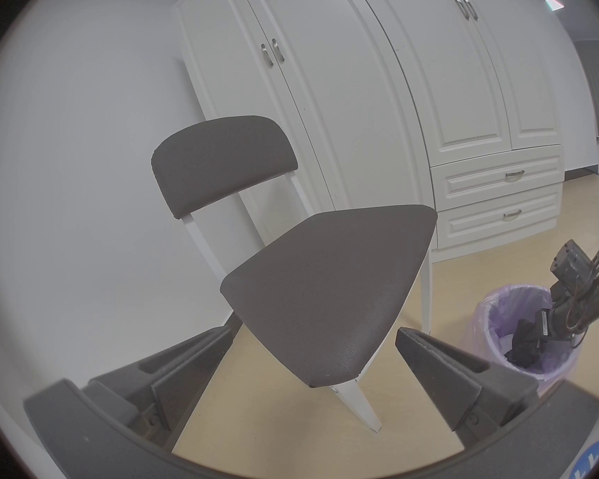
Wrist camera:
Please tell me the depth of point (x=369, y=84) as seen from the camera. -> 475 mm
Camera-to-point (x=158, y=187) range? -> 658 mm
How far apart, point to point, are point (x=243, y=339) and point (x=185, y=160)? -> 794 mm
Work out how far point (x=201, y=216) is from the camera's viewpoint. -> 846 mm
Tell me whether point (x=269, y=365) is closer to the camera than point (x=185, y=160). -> nope
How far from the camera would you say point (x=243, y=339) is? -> 800 mm
